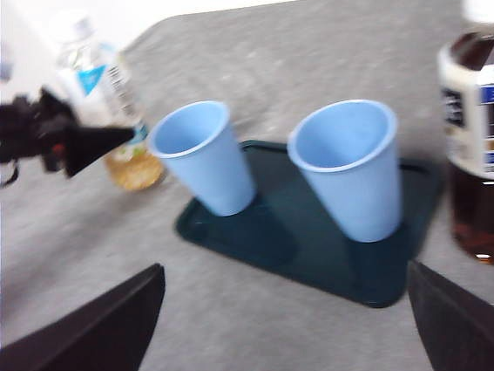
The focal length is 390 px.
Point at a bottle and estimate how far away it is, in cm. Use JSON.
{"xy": [93, 77], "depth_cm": 40.1}
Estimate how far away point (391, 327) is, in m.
0.297
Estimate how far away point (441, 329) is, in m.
0.100
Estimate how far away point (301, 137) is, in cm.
32.1
